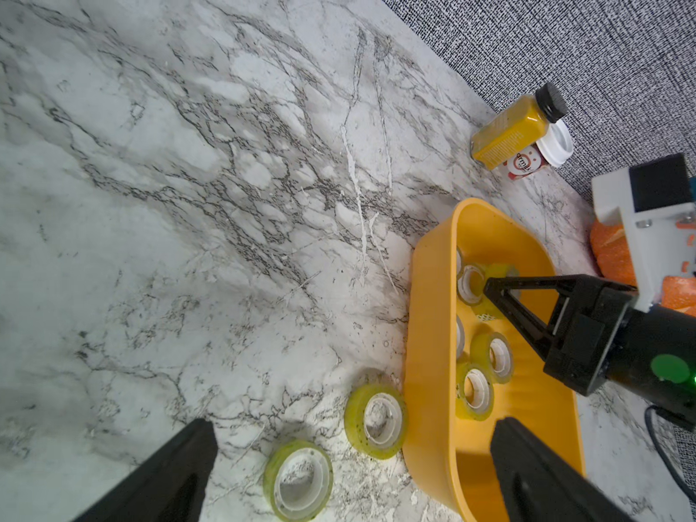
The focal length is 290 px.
1. From the camera, how far is pixel (x=427, y=122), in inches? Tell me briefly.
Approximately 14.6 inches.
2. Give me the depth of pixel (x=151, y=142). (in inches) Tell me briefly.
Estimated at 7.7 inches.
3. Distance of pixel (x=68, y=204) from the lens, in inches? Answer in a sentence.
That's 6.5 inches.
4. how far pixel (x=427, y=122) from pixel (x=68, y=204)
(in inches) Tell me briefly.
Close to 14.0 inches.
